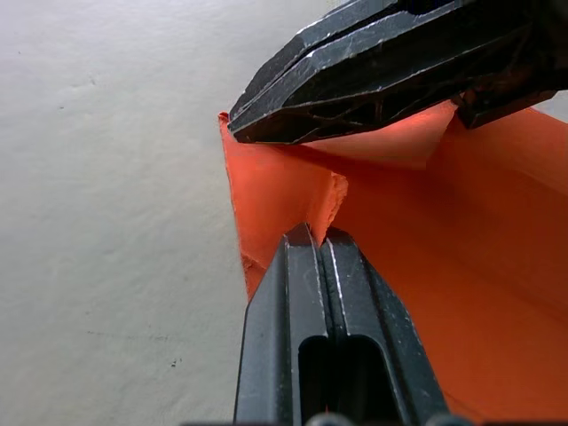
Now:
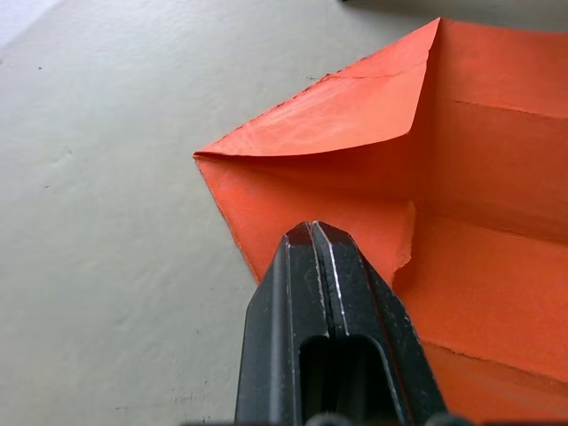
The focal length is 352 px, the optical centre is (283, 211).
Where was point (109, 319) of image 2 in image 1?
[99, 246]
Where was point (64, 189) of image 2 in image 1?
[79, 115]
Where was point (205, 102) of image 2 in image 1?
[236, 72]
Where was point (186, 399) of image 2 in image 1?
[161, 339]
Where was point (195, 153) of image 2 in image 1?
[221, 113]
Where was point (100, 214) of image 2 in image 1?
[111, 147]
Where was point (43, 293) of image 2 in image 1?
[36, 206]
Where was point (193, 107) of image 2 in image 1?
[224, 74]
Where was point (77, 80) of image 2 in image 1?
[115, 18]
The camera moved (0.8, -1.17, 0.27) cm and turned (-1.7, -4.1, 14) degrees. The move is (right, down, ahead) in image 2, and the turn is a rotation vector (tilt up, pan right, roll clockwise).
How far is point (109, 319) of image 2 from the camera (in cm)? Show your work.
Same point in image 1: (99, 246)
Lens distortion: small
Corrected for the turn = (99, 246) rotated by (1.7, 4.1, -14) degrees = (142, 273)
Parallax in y = 273 - 319 = -46 px
Pixels from centre = 273 - 211 = 62 px
Depth = (focal length × move down - pixels from centre × move ahead) / parallax = (352 × (-1.17) - 62 × 0.27) / (-46) = (-411.84 - 16.74) / (-46) = -428.58 / (-46) = 9.3 cm
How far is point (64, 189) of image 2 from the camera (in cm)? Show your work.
Same point in image 1: (79, 115)
Lens distortion: small
Corrected for the turn = (79, 115) rotated by (1.7, 4.1, -14) degrees = (92, 156)
Parallax in y = 156 - 189 = -33 px
Pixels from centre = 156 - 211 = -55 px
Depth = (focal length × move down - pixels from centre × move ahead) / parallax = (352 × (-1.17) - (-55) × 0.27) / (-33) = (-411.84 - (-14.85)) / (-33) = -396.99 / (-33) = 12.0 cm
